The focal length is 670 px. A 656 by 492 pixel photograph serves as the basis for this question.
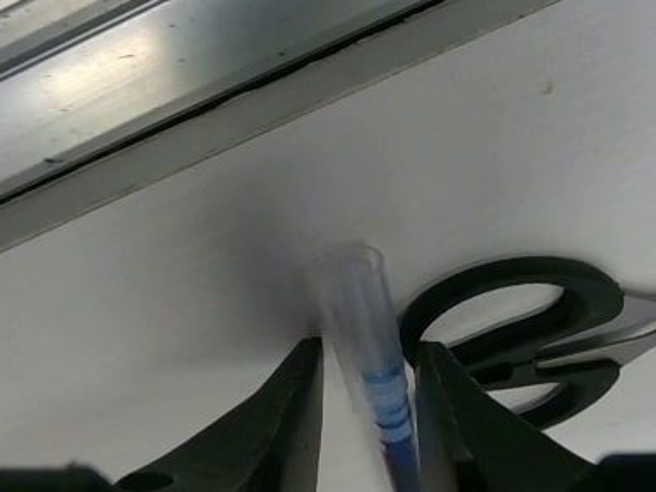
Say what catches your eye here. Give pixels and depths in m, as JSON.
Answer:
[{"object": "blue pen", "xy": [363, 323], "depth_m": 0.143}, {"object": "metal rail", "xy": [159, 74], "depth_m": 0.125}]

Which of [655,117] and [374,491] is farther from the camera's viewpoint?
[374,491]

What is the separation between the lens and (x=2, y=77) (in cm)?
12.3

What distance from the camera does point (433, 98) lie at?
11.6 cm

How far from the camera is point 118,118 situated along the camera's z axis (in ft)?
0.423

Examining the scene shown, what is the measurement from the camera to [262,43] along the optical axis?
12.4cm

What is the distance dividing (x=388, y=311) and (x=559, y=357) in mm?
48

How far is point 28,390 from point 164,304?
3.9 centimetres

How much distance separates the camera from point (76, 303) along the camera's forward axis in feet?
0.443

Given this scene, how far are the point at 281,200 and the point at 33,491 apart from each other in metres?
0.094

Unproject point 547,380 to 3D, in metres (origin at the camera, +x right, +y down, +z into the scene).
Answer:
(0.053, 0.033, 0.159)

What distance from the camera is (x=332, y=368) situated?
15.6 centimetres

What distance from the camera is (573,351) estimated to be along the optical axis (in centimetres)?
15.9

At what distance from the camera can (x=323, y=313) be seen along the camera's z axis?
0.144 meters

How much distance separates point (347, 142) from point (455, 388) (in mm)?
46

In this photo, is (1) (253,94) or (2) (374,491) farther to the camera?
(2) (374,491)

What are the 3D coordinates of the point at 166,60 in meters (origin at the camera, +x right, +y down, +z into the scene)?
(-0.029, -0.034, 0.124)
